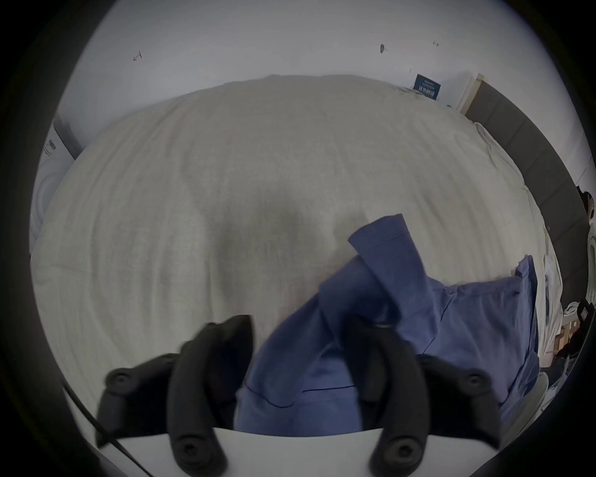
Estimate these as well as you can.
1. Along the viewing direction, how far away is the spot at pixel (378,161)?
21.4 centimetres
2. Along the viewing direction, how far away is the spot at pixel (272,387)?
10.2 centimetres
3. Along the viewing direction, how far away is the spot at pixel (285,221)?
16.4 centimetres
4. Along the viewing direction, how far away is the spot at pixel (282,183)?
18.5 centimetres
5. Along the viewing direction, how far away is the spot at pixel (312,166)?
19.9 centimetres
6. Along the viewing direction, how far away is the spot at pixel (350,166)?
20.4 centimetres
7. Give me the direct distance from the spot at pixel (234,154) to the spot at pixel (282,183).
8.9 centimetres
